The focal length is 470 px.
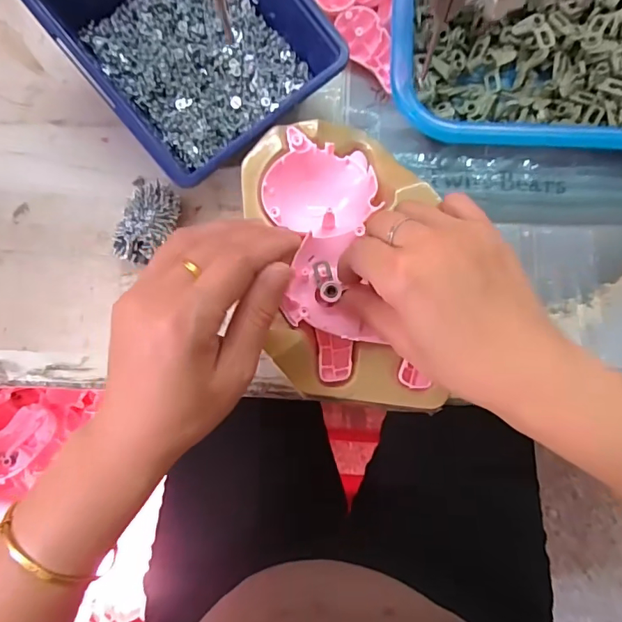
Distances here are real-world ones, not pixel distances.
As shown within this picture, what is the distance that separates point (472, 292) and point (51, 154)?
0.31 meters

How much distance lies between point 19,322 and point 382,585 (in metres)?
0.34

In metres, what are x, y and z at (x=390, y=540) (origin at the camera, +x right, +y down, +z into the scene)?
(0.087, 0.250, 0.520)

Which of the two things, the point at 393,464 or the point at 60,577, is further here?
the point at 393,464

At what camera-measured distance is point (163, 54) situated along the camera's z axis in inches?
13.01

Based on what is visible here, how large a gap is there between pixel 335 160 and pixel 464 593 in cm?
45.2

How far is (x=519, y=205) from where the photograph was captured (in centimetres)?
34.8

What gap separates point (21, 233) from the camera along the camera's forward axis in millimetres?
340

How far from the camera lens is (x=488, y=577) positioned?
1.591ft

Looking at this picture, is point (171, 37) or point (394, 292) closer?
point (394, 292)

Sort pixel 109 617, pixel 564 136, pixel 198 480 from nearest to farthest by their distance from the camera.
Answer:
pixel 564 136
pixel 198 480
pixel 109 617

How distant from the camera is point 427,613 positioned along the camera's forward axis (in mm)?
339

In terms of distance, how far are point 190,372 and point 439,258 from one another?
0.416 feet

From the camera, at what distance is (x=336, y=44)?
0.30 meters

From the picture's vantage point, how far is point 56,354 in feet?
1.10

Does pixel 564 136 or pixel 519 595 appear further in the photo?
pixel 519 595

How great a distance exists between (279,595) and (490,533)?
0.816 feet

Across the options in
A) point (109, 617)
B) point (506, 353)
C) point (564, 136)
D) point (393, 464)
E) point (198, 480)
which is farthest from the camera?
point (109, 617)

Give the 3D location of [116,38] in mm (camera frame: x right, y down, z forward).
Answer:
(-133, -187, 323)

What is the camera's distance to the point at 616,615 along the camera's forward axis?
0.99 metres

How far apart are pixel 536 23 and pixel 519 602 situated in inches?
19.96

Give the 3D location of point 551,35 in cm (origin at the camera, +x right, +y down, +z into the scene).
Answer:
(16.8, -19.3, 32.8)

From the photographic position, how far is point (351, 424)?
102.3cm
